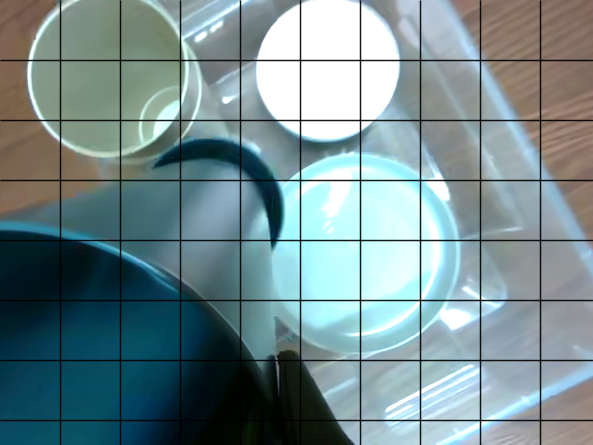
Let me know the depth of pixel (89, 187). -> 42.3 centimetres
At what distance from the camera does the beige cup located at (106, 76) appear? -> 27.6 centimetres
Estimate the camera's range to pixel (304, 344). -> 41.8 centimetres
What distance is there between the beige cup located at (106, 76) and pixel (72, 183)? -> 19.5 centimetres
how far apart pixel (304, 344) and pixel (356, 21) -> 31.1 centimetres
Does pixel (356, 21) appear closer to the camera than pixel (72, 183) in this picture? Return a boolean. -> True
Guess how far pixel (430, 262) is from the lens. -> 39.6 centimetres
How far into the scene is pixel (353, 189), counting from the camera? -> 39.5 centimetres
